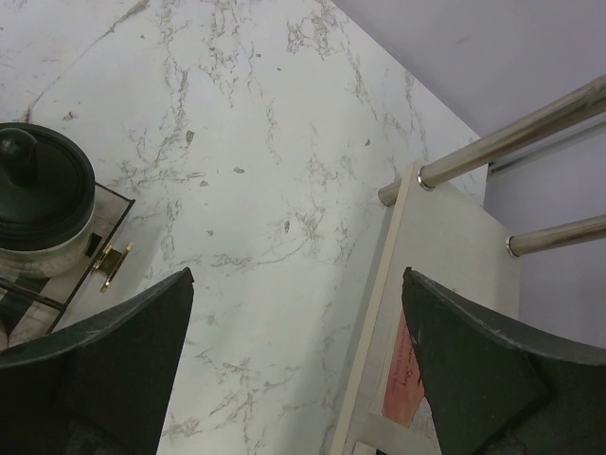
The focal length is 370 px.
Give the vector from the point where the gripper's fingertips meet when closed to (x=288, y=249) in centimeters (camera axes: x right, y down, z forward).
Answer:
(-1.1, 0.1, 22.6)

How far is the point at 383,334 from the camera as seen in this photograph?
32.0cm

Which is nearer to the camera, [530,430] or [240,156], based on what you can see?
[530,430]

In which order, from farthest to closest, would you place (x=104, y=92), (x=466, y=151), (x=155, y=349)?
(x=466, y=151)
(x=104, y=92)
(x=155, y=349)

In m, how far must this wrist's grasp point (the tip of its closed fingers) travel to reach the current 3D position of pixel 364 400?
0.195

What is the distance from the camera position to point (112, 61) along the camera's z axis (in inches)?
13.21

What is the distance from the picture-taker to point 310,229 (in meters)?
0.395

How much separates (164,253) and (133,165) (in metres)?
0.082

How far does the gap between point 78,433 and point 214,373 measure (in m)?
0.249

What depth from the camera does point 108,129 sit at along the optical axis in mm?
317

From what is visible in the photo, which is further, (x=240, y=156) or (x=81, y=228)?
(x=240, y=156)

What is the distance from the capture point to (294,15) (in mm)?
474

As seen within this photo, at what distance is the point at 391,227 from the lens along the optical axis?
1.247ft

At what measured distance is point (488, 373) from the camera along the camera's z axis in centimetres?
8.2

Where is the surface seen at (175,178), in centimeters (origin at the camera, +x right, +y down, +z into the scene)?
(-11.4, -4.5, 33.6)

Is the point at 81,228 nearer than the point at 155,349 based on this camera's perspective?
No

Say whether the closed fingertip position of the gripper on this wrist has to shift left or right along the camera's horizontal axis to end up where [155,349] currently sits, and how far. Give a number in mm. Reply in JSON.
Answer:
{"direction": "left", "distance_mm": 42}

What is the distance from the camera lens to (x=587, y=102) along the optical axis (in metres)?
0.273

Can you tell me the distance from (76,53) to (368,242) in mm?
342

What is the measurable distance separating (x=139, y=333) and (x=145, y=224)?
0.231 meters

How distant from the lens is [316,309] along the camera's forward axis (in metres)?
0.373

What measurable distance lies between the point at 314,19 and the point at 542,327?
19.31 inches

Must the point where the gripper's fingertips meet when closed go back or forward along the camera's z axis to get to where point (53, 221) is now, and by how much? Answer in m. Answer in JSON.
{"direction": "forward", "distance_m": 0.034}

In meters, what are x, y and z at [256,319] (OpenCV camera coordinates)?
(-0.041, 0.084, 0.338)

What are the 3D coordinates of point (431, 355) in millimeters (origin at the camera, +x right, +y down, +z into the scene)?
(41, 41, 117)

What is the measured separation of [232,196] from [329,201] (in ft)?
0.379

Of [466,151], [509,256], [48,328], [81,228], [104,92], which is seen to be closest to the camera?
[81,228]
